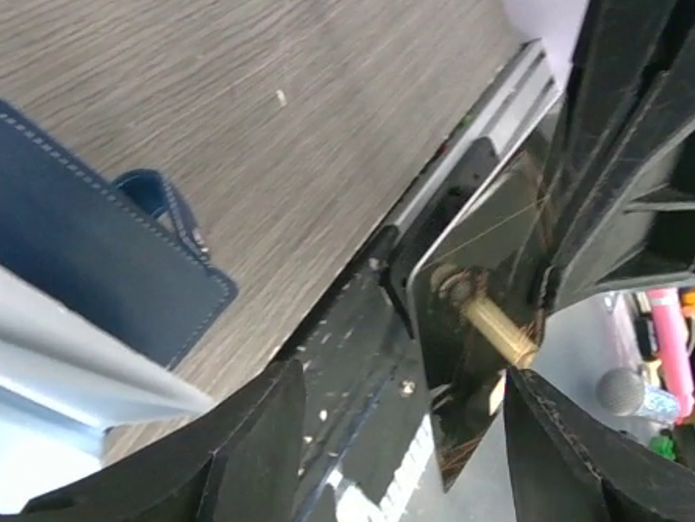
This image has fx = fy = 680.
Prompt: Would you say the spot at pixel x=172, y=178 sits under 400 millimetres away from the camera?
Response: Yes.

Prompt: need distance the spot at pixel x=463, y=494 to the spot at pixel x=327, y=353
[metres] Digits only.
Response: 0.166

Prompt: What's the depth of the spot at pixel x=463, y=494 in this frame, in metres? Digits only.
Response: 0.452

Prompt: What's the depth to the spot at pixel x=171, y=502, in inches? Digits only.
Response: 2.9

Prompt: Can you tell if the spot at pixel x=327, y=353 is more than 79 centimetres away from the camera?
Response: No.

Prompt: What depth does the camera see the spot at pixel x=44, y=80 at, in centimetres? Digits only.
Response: 26.7

